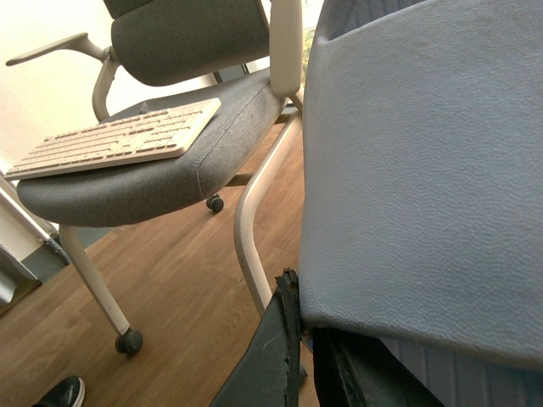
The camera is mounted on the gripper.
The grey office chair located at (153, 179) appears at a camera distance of 43.6 cm.
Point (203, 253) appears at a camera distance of 112.1 cm.
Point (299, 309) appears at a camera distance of 7.6 cm.
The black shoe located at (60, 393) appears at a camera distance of 76.7 cm.
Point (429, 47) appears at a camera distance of 6.9 cm.
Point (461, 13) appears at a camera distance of 6.7 cm.
